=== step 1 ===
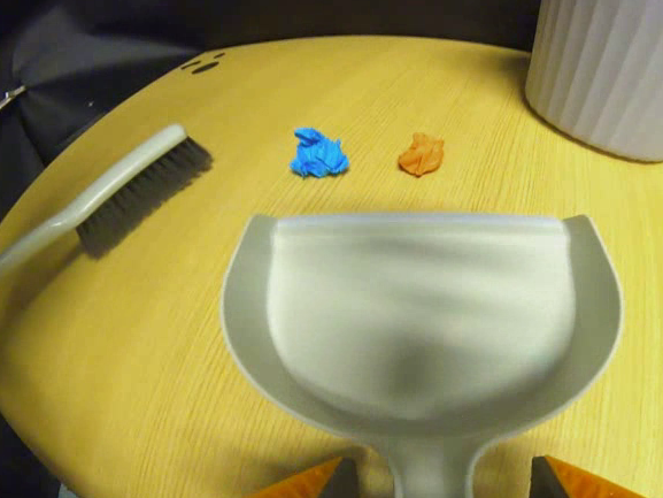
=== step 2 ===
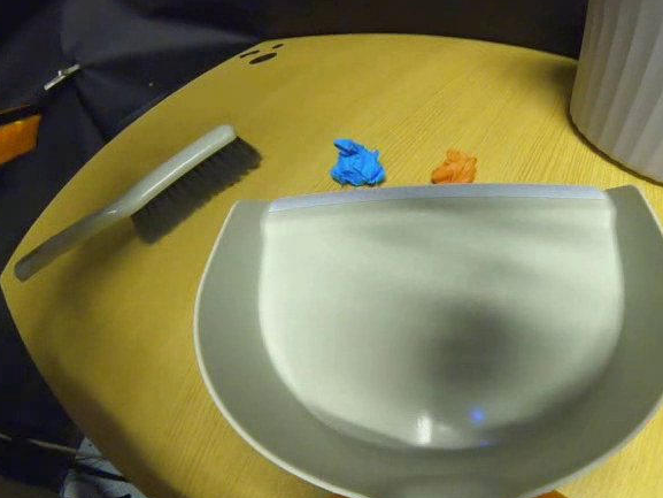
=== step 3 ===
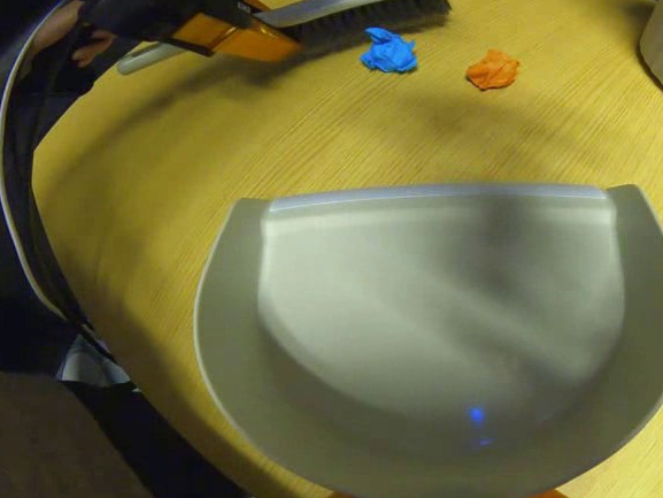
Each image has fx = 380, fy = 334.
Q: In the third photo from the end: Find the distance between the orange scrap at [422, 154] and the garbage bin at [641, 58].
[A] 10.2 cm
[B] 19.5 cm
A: [B] 19.5 cm
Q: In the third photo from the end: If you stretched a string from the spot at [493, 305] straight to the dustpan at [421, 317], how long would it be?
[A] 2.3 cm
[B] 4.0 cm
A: [B] 4.0 cm
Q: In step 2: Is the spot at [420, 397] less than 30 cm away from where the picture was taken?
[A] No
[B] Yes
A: [B] Yes
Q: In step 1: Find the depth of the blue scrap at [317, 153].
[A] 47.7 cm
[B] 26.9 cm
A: [B] 26.9 cm
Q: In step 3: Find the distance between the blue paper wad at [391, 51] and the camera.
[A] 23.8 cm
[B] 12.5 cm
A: [A] 23.8 cm
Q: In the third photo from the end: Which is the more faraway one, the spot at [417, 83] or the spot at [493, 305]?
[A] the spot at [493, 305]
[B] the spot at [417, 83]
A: [B] the spot at [417, 83]
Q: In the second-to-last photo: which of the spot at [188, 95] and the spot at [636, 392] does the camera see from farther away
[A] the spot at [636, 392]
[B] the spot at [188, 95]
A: [B] the spot at [188, 95]
